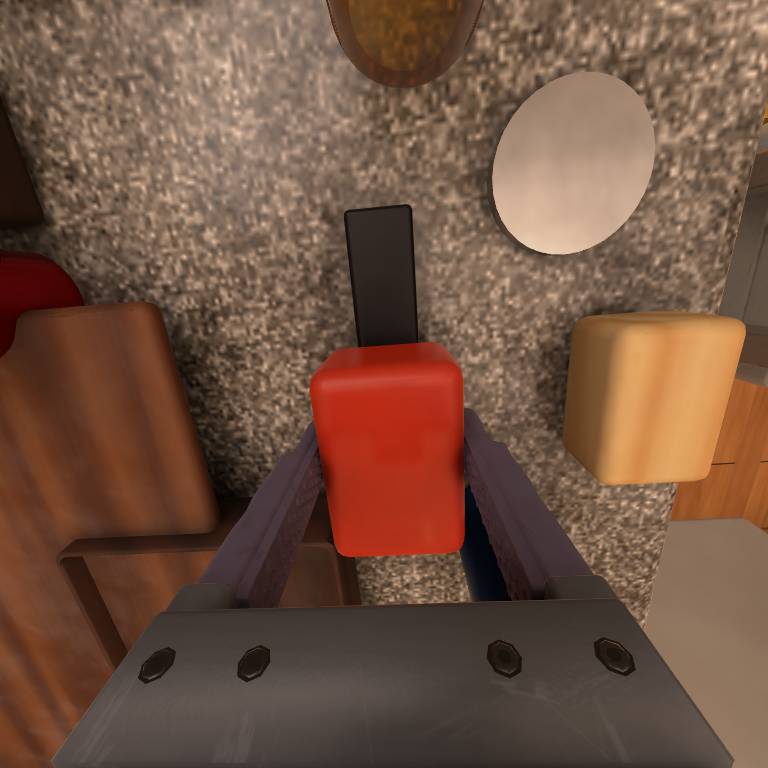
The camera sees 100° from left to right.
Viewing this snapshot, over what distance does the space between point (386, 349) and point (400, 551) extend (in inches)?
3.51

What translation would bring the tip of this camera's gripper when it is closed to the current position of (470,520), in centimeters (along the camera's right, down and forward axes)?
(5.2, 6.7, 4.3)

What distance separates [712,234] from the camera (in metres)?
0.179

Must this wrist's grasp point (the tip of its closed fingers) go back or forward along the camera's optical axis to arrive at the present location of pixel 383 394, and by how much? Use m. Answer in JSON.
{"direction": "back", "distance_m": 0.049}

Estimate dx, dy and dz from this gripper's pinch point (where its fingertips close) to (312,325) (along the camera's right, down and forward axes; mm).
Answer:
(-50, -59, 36)

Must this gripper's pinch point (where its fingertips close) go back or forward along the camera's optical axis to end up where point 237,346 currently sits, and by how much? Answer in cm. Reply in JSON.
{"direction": "forward", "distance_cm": 4.2}

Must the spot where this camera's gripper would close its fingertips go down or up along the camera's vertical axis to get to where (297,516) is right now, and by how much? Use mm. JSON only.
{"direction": "down", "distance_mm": 20}

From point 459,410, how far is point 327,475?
5.9 centimetres

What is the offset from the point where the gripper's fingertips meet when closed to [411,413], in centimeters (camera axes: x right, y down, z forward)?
(0.6, -1.1, -4.7)

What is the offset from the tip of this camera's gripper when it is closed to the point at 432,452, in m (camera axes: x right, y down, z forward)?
(0.014, 0.004, -0.042)

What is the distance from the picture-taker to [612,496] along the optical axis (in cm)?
23.4

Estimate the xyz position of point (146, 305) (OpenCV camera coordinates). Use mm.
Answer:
(-123, -41, 167)

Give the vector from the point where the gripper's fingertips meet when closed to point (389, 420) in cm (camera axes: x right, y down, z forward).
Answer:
(-0.2, -0.9, -4.6)

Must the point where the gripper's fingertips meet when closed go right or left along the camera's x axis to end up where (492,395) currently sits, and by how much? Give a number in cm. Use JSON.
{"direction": "right", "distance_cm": 6.7}

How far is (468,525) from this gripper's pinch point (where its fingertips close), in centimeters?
9.6

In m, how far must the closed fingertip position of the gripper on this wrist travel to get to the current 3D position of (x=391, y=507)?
0.044

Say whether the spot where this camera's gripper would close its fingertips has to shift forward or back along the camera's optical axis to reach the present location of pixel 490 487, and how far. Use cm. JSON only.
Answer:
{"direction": "back", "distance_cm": 6.7}

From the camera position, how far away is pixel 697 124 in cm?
16.4

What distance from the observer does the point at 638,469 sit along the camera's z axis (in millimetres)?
171

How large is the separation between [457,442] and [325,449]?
0.169 ft
